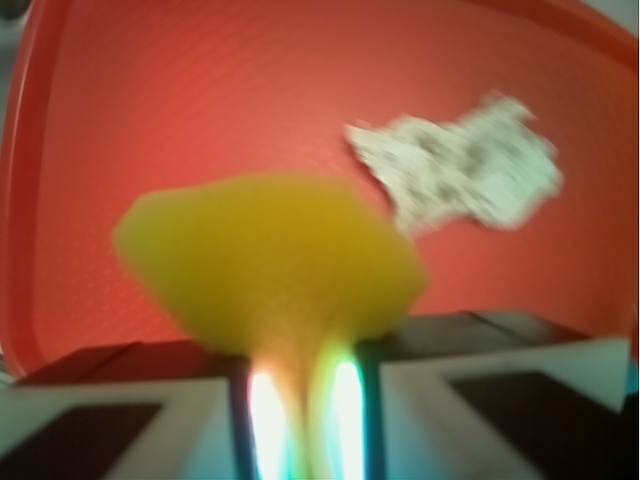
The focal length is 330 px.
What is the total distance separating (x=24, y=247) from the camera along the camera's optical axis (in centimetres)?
19.0

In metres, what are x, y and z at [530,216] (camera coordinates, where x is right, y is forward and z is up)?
(0.122, 0.171, 0.015)

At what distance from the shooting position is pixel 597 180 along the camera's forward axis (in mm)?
166

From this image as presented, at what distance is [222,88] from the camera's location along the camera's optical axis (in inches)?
6.78

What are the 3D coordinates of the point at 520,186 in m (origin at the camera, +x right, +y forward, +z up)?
(0.105, 0.155, 0.028)

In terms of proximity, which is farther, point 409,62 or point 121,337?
point 121,337

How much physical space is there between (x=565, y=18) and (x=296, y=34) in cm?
14.1

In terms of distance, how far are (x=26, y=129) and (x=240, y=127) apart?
0.126 m

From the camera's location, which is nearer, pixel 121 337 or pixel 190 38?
pixel 190 38

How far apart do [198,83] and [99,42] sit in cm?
6.4

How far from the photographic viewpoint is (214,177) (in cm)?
17.9

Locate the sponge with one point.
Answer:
(271, 265)

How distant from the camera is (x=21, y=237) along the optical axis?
0.616ft

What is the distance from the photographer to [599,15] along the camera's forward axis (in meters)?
0.147

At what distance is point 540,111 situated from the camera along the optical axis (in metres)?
0.163

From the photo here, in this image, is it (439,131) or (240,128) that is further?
(240,128)

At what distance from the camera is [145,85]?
17.4 centimetres

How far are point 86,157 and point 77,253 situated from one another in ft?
0.187
